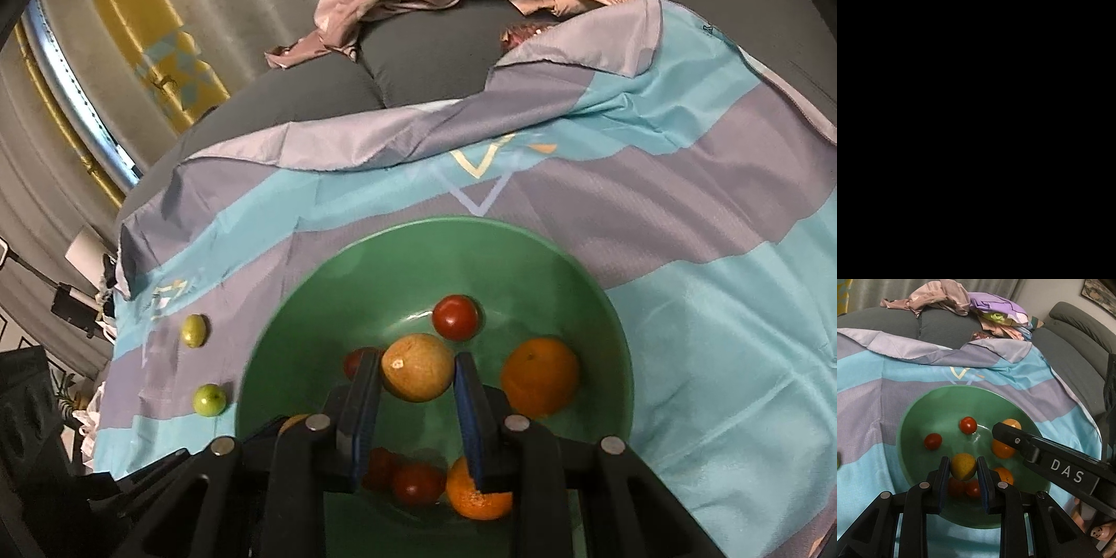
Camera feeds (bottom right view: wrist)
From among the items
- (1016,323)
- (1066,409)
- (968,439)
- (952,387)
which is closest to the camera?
(952,387)

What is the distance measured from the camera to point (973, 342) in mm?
459

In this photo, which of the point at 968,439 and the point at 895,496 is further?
the point at 968,439

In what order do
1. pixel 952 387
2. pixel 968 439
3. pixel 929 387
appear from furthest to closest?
pixel 929 387
pixel 968 439
pixel 952 387

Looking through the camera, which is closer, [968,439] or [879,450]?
[879,450]

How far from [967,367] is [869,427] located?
354 mm

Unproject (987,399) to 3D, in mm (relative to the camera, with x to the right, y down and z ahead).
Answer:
(20, -35, 233)

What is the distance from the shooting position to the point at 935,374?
334mm

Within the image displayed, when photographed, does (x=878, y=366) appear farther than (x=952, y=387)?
Yes

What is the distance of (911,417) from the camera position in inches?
5.82

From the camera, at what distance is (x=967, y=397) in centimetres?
22.4

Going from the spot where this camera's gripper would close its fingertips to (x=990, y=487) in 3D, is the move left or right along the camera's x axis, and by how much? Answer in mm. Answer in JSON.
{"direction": "right", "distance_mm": 21}

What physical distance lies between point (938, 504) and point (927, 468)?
0.121 meters

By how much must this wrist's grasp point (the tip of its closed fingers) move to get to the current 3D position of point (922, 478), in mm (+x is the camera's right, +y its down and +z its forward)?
(-58, 37, 22)

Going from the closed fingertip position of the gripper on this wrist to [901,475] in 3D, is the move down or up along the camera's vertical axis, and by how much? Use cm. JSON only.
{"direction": "down", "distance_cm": 3.3}

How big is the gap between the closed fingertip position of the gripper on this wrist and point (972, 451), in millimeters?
96

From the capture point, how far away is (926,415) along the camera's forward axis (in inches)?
7.36

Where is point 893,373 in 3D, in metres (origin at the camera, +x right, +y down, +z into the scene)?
(-0.199, -0.113, 0.263)

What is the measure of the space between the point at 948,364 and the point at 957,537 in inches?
16.32

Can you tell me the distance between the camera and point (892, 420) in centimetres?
18.4

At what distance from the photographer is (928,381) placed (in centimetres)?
30.9

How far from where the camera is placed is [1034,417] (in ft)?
1.268

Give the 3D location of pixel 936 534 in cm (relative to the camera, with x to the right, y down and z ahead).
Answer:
(-4.6, 14.2, 10.9)

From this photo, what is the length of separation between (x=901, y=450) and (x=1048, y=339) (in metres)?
0.823

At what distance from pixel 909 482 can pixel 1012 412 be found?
7.66 inches

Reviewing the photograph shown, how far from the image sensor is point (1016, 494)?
0.214 feet

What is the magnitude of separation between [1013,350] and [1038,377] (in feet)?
0.499
